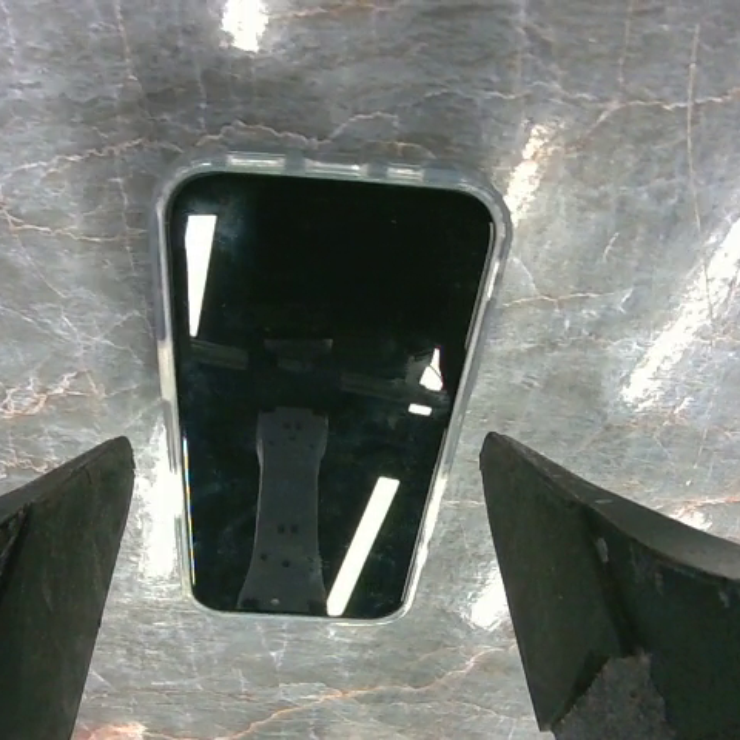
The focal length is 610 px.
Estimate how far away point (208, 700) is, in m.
0.259
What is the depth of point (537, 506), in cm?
11.1
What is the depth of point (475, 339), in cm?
14.0
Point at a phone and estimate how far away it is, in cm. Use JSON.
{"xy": [327, 285], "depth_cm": 13.3}
